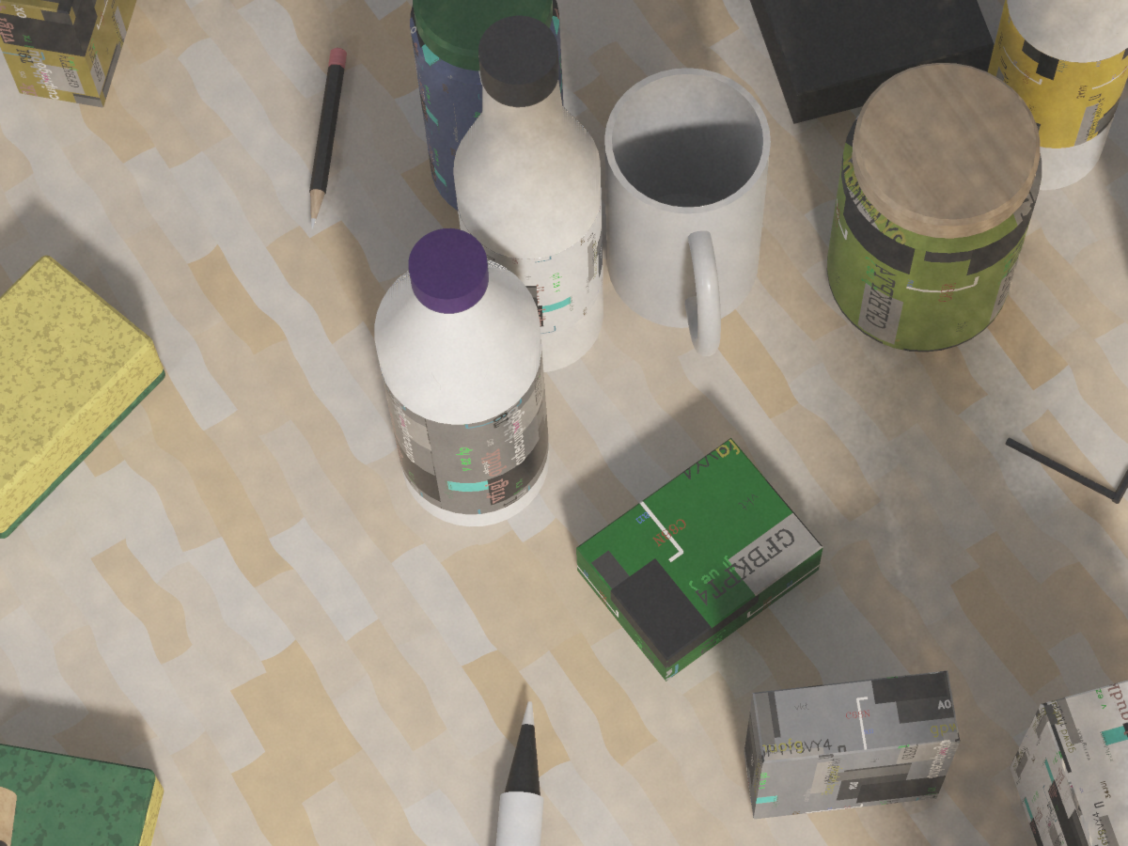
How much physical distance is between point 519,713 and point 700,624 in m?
0.088

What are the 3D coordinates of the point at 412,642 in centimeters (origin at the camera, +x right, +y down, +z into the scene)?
(-6.6, 9.5, 115.1)

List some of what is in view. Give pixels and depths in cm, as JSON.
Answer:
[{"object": "box", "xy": [850, 744], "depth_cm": 103.9}, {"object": "pencil", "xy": [326, 130], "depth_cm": 124.2}]

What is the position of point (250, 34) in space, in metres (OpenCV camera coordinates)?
(-0.150, -0.186, 1.272)

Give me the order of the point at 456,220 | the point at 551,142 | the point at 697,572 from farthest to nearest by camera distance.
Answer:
the point at 456,220
the point at 697,572
the point at 551,142

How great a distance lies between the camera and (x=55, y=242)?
1231mm

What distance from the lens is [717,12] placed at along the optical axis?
4.169 ft

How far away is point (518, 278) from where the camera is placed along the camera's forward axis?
1.067 m

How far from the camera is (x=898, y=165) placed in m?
1.095

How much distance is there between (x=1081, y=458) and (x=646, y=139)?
0.783 ft

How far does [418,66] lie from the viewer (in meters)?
1.130

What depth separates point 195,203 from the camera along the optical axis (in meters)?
1.237

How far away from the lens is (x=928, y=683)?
104.7 centimetres

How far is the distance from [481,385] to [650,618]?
142mm

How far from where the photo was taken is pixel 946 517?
1.168m

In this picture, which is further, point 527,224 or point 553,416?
point 553,416

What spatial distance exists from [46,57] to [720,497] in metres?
0.374

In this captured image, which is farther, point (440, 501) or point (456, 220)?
point (456, 220)
